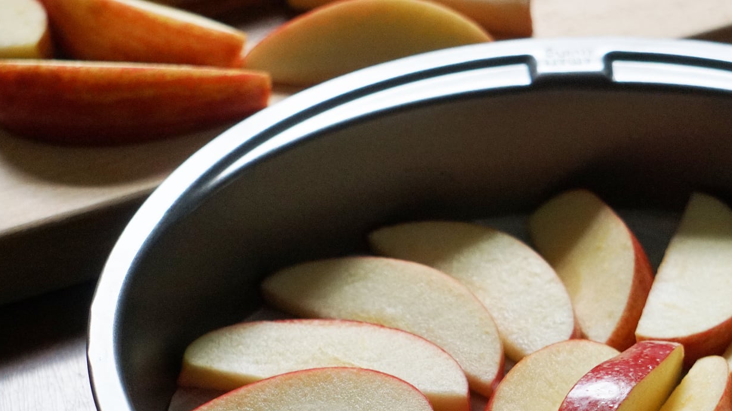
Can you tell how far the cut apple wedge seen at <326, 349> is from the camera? 15in
